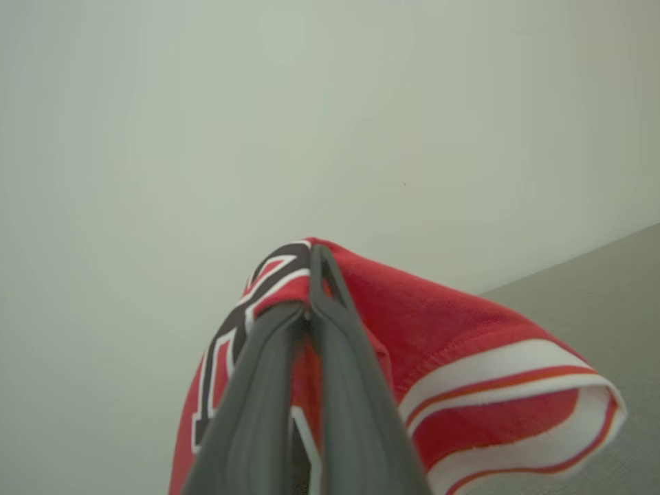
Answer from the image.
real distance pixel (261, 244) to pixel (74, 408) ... 0.457 metres
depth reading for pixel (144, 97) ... 0.504 metres
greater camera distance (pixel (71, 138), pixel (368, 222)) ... pixel (368, 222)
